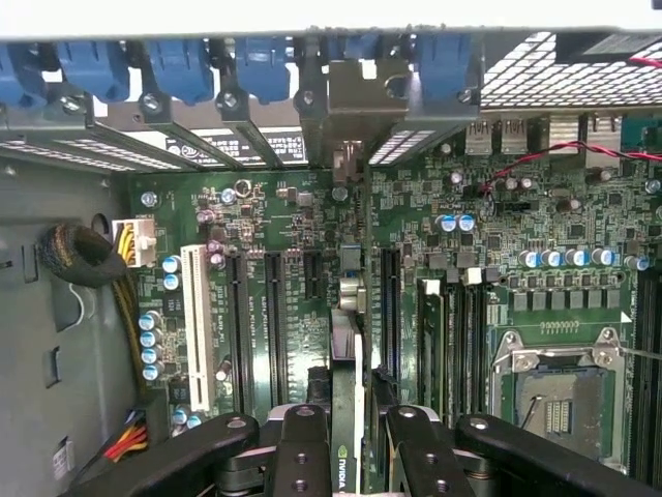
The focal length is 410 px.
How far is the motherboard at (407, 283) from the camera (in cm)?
22.5
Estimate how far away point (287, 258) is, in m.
0.22
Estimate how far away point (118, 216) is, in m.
0.21
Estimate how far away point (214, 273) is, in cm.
21.6
